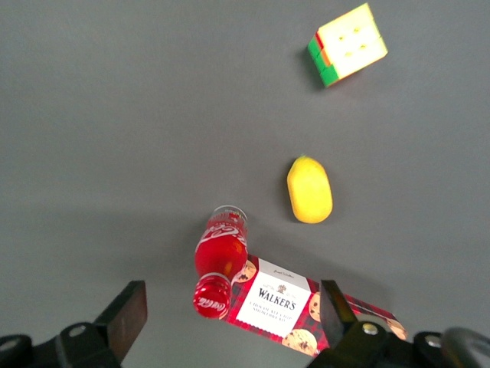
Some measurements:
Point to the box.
(273, 306)

